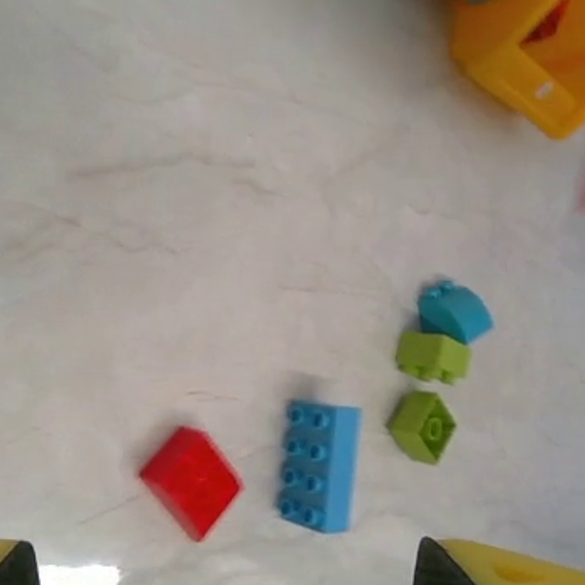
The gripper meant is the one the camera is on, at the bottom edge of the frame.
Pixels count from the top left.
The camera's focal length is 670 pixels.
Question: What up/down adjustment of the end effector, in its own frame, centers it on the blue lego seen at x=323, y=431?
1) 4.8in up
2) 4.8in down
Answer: 2

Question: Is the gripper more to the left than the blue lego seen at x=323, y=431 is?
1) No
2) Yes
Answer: 2

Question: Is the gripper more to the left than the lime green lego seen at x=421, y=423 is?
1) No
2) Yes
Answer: 2

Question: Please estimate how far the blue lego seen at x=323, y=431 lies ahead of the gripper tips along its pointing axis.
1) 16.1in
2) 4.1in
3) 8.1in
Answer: 3

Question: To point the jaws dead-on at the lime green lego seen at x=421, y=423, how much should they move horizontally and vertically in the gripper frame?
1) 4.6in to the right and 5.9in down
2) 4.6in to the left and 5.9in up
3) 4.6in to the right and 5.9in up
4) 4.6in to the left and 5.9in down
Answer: 1

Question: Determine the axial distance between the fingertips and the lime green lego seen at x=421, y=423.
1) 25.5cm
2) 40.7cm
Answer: 1

